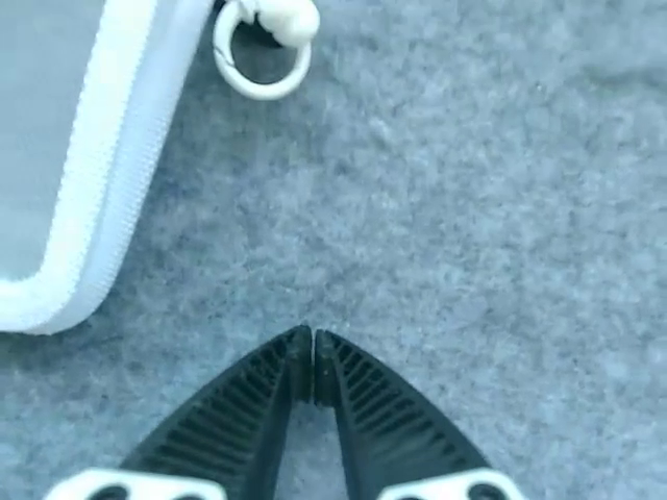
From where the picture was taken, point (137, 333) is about 5.0in away.
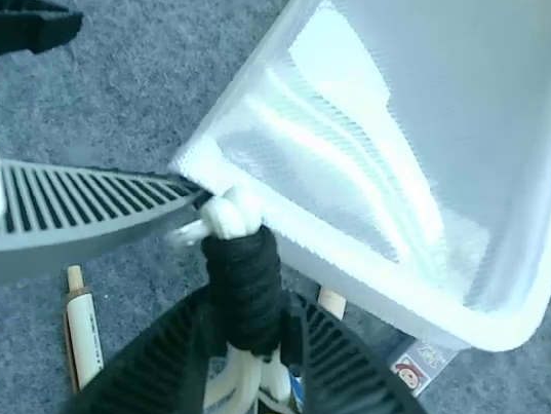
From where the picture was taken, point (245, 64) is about 8.6in away.
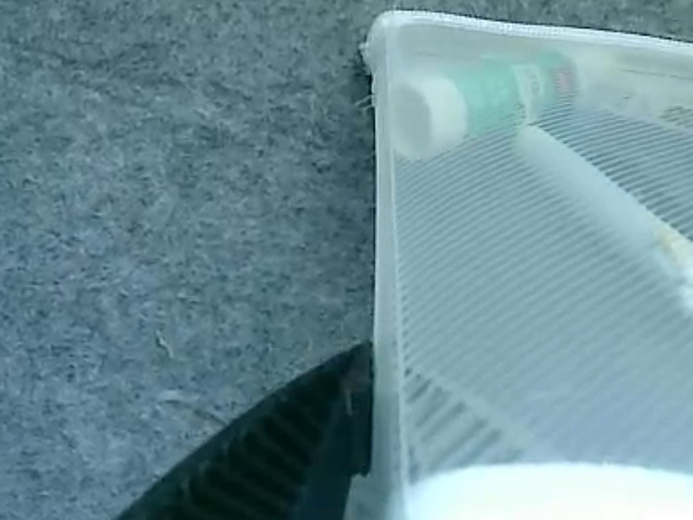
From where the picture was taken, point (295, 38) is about 10.3in away.
